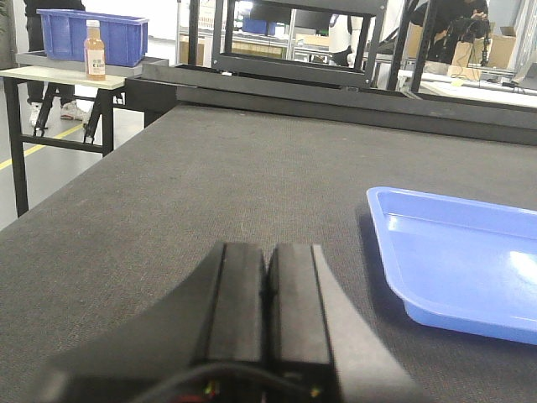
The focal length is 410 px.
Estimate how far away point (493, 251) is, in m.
0.466
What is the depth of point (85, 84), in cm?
132.5
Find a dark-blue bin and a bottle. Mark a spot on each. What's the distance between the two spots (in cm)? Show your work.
Dark-blue bin: pixel (126, 39), depth: about 145.3 cm
Bottle: pixel (96, 54), depth: about 131.9 cm
Gap across the image: about 11.0 cm
Depth gap = 145.3 - 131.9 = 13.4 cm
Straight-line distance = sqrt(gap across the image^2 + depth gap^2) = sqrt(11.0^2 + 13.4^2) = 17.3 cm
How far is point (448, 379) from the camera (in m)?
0.288
